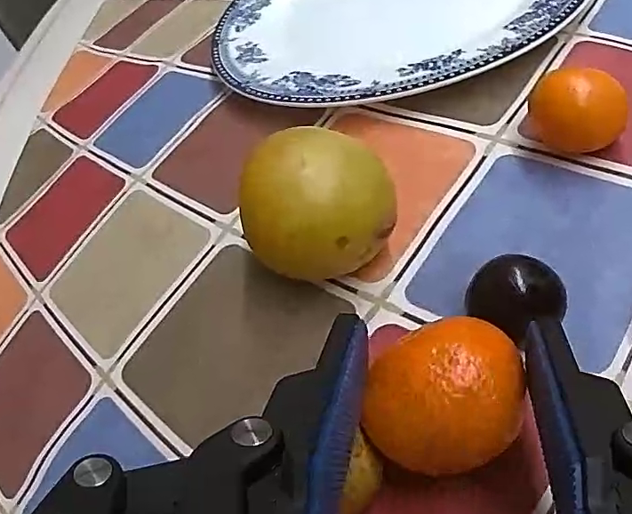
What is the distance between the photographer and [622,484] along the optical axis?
0.065 m

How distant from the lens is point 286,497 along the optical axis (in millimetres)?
74

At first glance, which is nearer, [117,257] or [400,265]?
[400,265]

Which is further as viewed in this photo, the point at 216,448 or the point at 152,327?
the point at 152,327

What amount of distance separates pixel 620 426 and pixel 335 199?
97mm

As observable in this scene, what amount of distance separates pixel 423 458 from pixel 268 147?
0.322 feet

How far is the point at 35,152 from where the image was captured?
327mm

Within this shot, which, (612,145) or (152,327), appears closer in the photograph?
(612,145)

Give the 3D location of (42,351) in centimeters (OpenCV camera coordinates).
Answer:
(-12.1, 4.3, 21.6)

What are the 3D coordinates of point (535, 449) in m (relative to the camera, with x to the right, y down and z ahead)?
(0.053, 0.051, 0.126)

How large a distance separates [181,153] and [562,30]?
0.620 feet

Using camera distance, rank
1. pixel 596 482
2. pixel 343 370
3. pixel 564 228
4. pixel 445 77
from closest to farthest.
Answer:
pixel 596 482 < pixel 343 370 < pixel 564 228 < pixel 445 77

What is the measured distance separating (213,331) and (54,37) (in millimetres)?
436

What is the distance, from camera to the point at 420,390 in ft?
0.353

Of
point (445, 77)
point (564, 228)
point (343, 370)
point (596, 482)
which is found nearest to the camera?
point (596, 482)

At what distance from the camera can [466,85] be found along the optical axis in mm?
214

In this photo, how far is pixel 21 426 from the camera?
0.196 m

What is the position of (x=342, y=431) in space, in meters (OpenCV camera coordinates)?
(0.004, 0.031, 0.094)

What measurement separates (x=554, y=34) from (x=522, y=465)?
187 mm

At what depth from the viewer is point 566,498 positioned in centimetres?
7.0

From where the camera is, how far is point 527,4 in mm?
224

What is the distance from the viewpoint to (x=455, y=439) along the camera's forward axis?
4.17 inches
